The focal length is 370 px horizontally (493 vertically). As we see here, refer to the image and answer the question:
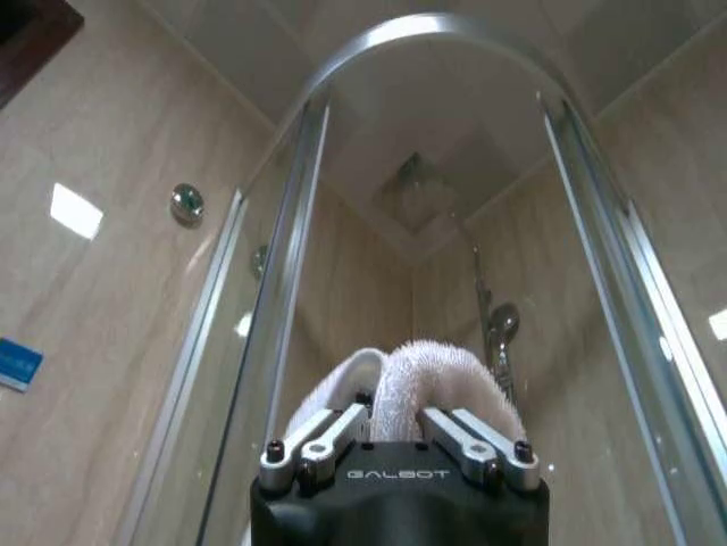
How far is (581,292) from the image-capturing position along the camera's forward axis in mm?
1110

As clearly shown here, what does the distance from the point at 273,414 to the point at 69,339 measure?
572 millimetres

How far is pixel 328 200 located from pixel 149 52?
709 millimetres

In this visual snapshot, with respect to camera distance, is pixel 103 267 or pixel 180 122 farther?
pixel 180 122

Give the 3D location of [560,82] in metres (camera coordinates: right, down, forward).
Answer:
(0.482, -0.364, 0.909)

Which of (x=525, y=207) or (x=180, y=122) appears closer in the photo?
(x=180, y=122)

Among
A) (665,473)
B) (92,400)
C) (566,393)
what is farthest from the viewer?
(566,393)

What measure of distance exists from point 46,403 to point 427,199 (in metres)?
1.134

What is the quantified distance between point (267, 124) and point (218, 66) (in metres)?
0.216

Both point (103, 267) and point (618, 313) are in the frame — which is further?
point (103, 267)

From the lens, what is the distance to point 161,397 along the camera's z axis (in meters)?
0.856

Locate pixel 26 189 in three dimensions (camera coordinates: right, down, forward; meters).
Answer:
(-0.756, -0.148, 0.820)

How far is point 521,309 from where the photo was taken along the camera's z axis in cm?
125.4

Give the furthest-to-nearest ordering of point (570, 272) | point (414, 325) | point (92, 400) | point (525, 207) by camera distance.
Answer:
point (414, 325), point (525, 207), point (570, 272), point (92, 400)

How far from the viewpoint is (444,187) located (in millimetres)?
1441

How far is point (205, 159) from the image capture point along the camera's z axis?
117.1cm

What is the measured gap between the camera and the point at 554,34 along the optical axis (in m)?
1.173

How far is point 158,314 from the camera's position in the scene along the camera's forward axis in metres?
0.913

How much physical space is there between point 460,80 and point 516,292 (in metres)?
0.582

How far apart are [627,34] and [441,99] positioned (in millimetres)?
588

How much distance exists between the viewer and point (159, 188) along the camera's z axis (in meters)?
1.032

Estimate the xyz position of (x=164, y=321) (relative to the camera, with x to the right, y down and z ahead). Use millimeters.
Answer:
(-502, 80, 915)

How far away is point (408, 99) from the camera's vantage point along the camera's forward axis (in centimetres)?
127.0
